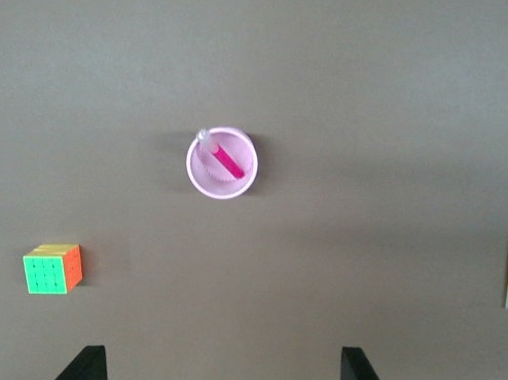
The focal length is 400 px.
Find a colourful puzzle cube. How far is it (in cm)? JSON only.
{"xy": [52, 267], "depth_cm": 58.2}
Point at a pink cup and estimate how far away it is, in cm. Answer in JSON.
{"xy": [212, 180], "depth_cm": 57.9}
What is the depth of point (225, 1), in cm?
53.8
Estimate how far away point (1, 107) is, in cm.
57.9
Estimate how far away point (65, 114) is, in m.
0.581
